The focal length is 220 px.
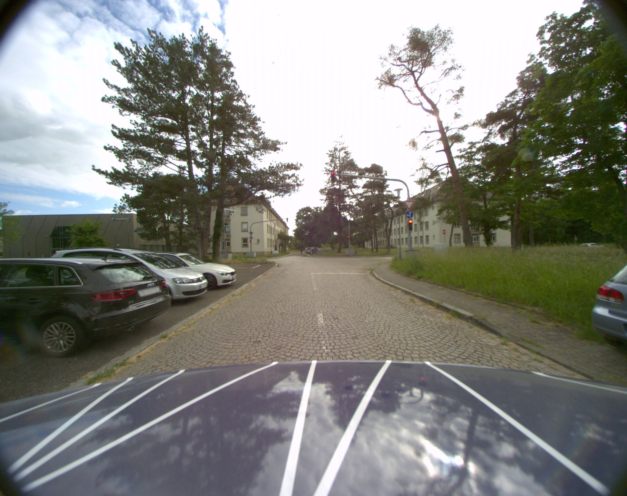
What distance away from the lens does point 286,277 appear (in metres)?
12.9

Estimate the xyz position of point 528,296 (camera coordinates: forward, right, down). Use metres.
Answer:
(5.09, 4.95, 1.07)

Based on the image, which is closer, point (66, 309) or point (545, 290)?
point (66, 309)

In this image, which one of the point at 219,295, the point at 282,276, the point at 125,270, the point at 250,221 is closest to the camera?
the point at 125,270

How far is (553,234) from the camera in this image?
6590 cm

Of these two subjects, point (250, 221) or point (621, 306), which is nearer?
point (621, 306)

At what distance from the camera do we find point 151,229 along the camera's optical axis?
41161 millimetres

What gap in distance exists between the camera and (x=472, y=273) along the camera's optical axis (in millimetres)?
7454

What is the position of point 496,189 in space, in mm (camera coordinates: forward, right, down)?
(24427, 20125, -6763)

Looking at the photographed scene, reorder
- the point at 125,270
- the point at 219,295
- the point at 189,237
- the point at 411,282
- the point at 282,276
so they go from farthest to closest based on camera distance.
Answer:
the point at 189,237, the point at 282,276, the point at 411,282, the point at 219,295, the point at 125,270

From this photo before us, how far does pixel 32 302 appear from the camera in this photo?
3.14 m

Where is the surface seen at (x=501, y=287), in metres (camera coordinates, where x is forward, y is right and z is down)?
(5.85, 4.96, 0.97)

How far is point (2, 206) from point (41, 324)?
42.1m

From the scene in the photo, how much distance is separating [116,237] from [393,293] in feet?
203

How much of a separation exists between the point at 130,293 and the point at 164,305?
2.60 feet

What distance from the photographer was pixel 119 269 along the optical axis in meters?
4.21

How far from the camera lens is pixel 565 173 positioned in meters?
16.8

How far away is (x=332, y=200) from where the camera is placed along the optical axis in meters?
46.0

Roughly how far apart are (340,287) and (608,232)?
21.4m

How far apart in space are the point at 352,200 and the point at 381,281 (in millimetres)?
37778

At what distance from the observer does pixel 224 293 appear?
8.79m

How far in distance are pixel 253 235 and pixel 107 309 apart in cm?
4724

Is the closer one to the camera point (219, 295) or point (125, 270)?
point (125, 270)
